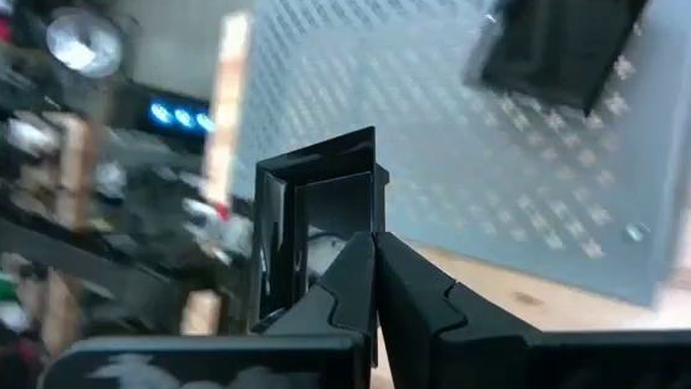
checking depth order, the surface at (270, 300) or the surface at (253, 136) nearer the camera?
surface at (270, 300)
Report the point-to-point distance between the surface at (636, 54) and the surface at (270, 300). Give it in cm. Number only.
17.9
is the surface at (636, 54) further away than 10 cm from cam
yes
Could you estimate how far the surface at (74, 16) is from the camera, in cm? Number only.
293.3
